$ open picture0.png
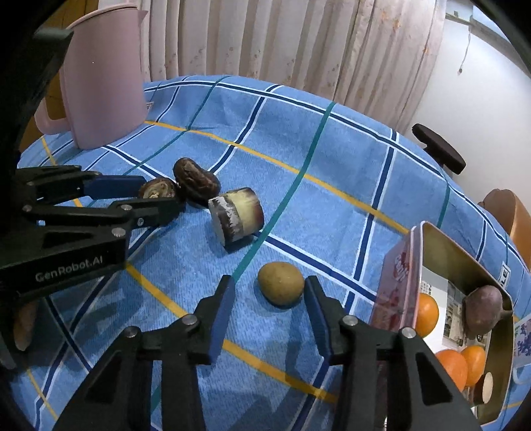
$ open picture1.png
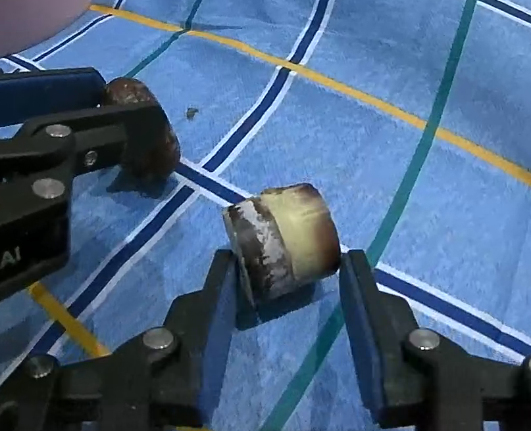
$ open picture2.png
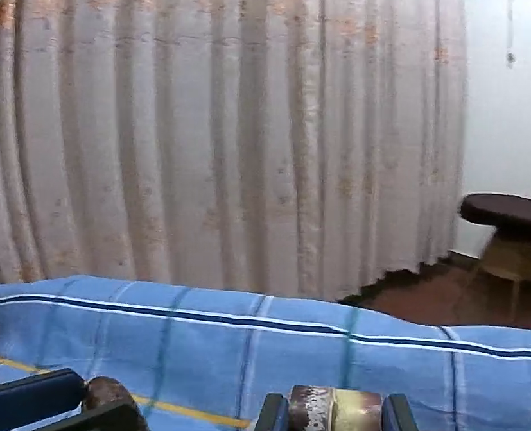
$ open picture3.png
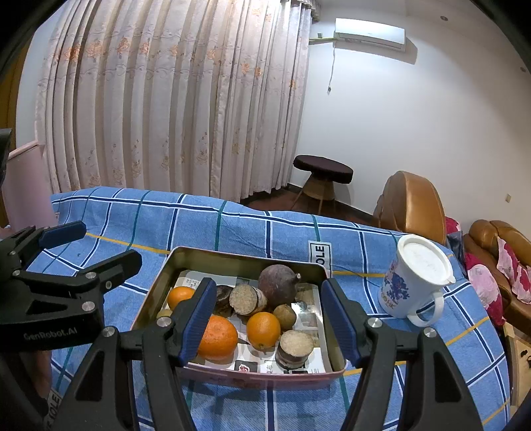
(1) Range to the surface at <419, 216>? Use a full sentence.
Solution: The surface at <419, 216> lies at roughly 85.1 cm from the camera.
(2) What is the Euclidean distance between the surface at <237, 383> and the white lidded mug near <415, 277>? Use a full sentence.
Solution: The surface at <237, 383> and the white lidded mug near <415, 277> sit about 22.3 cm from each other.
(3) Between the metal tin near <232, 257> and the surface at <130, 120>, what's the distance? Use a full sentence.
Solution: The surface at <130, 120> lies at a distance from the metal tin near <232, 257> of about 105.6 cm.
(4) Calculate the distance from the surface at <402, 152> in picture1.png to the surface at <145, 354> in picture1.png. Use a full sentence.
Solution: The distance of the surface at <402, 152> in picture1.png from the surface at <145, 354> in picture1.png is about 13.6 cm.
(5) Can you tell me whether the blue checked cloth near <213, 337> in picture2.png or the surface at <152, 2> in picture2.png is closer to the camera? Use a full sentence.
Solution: Of the blue checked cloth near <213, 337> in picture2.png and the surface at <152, 2> in picture2.png, the shallower in depth is the blue checked cloth near <213, 337> in picture2.png.
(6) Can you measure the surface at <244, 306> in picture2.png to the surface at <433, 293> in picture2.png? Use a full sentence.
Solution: As the crow flies, the surface at <244, 306> in picture2.png to the surface at <433, 293> in picture2.png is 186.6 cm.
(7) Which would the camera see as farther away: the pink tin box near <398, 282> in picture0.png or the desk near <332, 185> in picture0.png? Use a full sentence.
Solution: For the pink tin box near <398, 282> in picture0.png versus the desk near <332, 185> in picture0.png, the deeper object is the desk.
